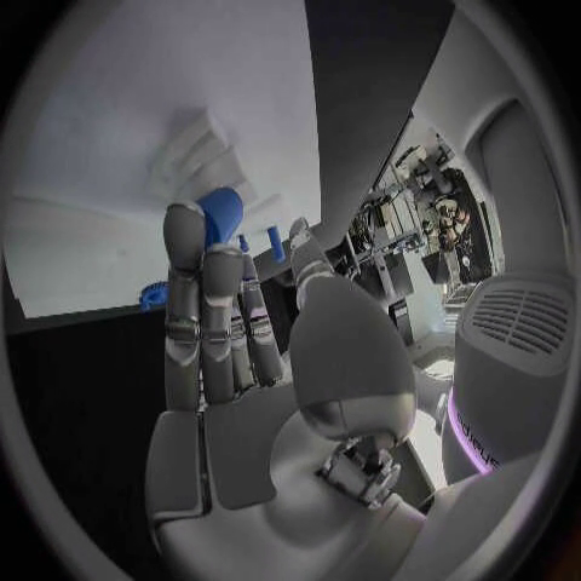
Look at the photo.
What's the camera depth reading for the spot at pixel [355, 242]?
73 in
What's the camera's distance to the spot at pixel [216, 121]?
3 in
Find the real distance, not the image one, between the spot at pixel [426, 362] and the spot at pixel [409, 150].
111 in
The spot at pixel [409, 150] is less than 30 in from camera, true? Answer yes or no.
no
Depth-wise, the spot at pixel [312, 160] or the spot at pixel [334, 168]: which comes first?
the spot at pixel [312, 160]
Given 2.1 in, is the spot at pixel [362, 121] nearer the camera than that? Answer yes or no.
no
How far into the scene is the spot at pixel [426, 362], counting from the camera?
89 in
